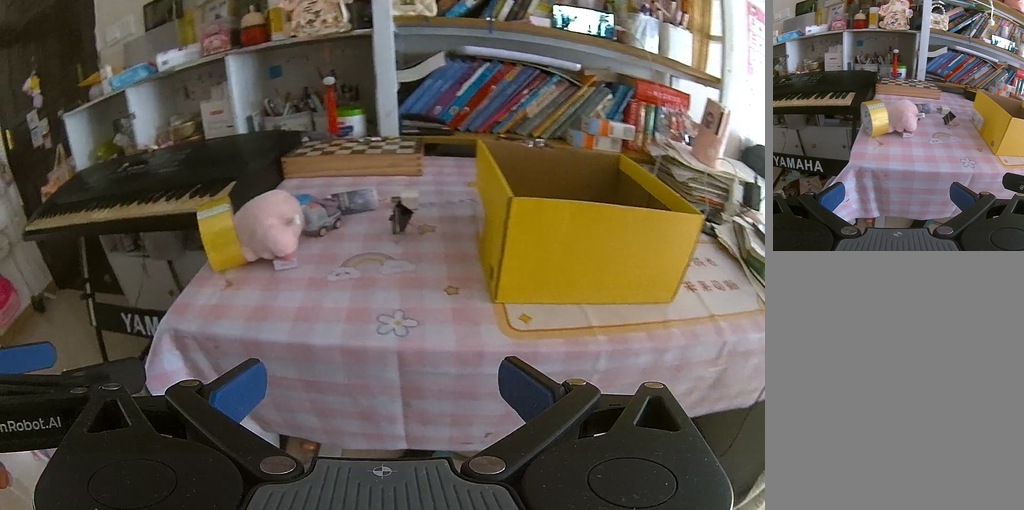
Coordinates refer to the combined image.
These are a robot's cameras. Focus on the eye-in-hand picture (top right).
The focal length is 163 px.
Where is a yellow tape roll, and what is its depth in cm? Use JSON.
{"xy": [875, 117], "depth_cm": 35.9}
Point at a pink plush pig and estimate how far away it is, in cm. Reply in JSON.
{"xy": [904, 116], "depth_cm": 36.7}
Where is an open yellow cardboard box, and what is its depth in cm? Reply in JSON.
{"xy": [1011, 128], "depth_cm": 32.7}
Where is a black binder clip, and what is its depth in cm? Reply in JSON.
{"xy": [948, 118], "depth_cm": 47.1}
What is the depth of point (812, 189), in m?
0.933
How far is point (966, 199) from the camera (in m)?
0.104
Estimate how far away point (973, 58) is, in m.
0.756
